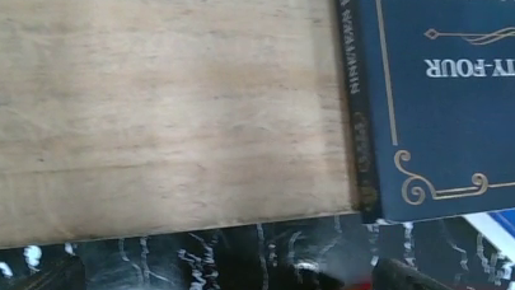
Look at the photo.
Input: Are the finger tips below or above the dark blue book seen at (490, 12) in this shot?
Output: In the shot, the finger tips are below the dark blue book seen at (490, 12).
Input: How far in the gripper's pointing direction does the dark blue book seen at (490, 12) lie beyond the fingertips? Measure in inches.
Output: 2.9 in from the fingertips.
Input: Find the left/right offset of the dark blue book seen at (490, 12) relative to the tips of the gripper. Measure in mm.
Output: Probably 85 mm right.
